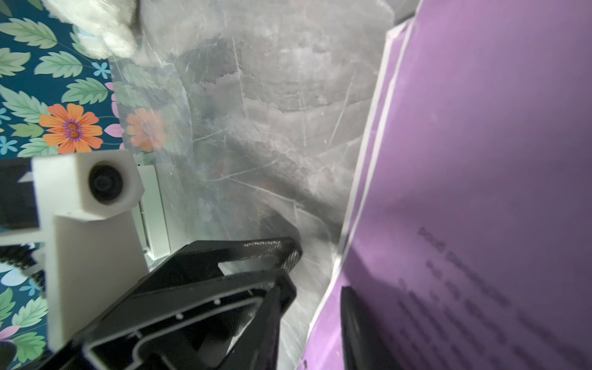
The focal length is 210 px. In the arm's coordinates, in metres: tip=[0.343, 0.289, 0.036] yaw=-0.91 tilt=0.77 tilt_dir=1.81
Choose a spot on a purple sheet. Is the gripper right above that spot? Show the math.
Purple sheet: at (480, 161)
Going straight down, the gripper lands at: (336, 272)
Error right in the picture ≈ 0.054 m
Error up in the picture ≈ 0.061 m
Picture right, in the arm's axes = (cos(yaw), sin(yaw)) = (cos(-0.91), sin(-0.91)) = (0.614, -0.790)
Picture up, in the arm's axes = (-sin(yaw), cos(yaw)) = (0.790, 0.614)
Move = error right · picture right + error up · picture up = 0.054 · (0.614, -0.790) + 0.061 · (0.790, 0.614) = (0.081, -0.005) m
New position = tip + move = (0.343, 0.289) + (0.081, -0.005) = (0.424, 0.284) m
Distance to move = √(0.081² + (-0.005)²) = 0.081 m
Lined up (within 0.02 m)? 0.081 ≥ 0.02, so no
